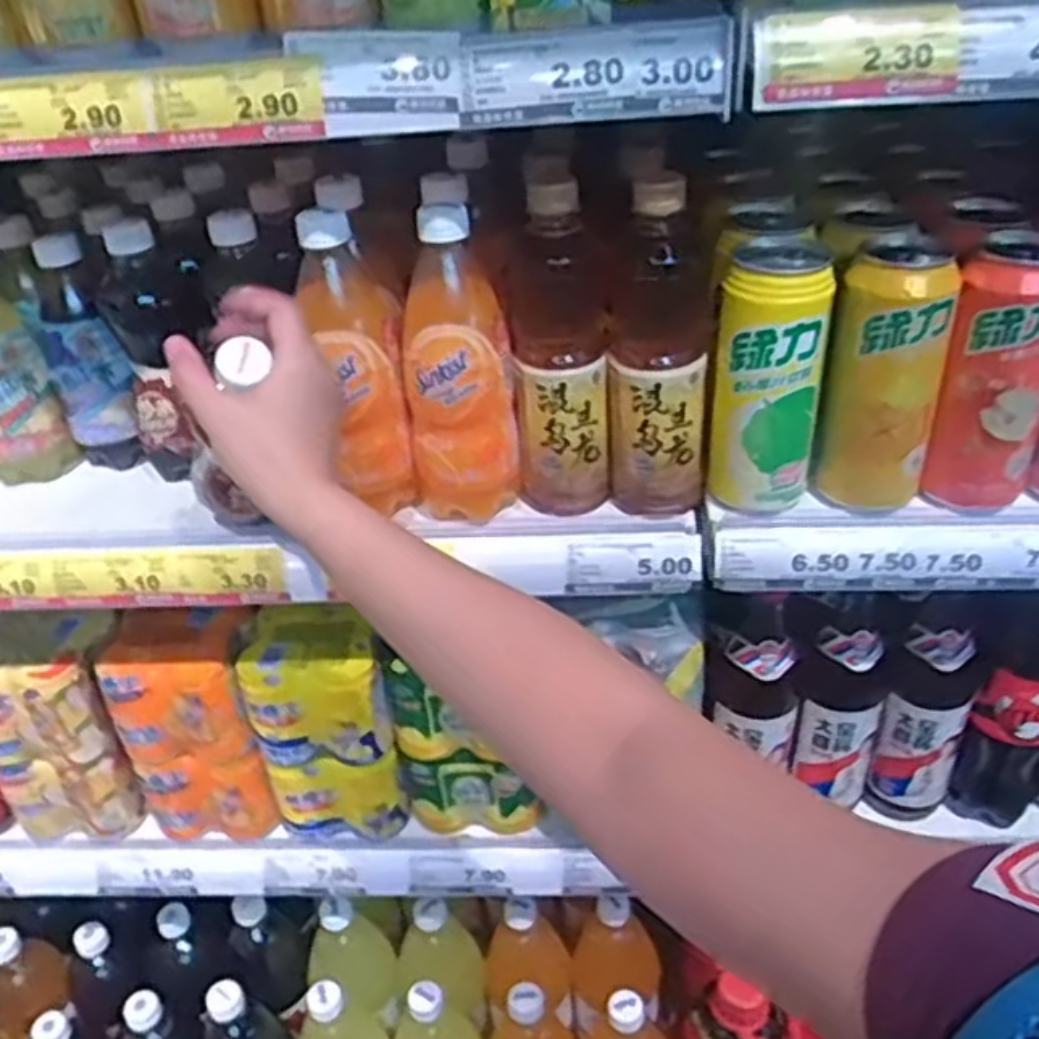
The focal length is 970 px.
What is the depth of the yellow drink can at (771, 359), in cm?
61.0
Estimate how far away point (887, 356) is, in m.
0.570
